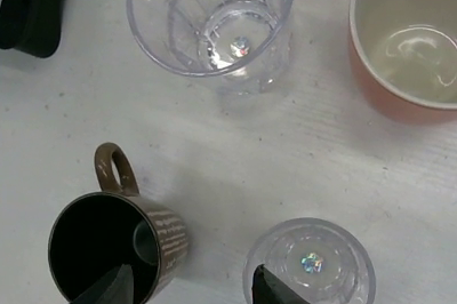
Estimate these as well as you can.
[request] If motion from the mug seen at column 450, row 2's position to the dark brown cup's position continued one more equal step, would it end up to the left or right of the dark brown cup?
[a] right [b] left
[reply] b
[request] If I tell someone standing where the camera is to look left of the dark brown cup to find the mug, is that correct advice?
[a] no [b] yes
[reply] a
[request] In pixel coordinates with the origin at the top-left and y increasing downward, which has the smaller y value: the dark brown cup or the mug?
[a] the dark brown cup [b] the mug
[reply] b
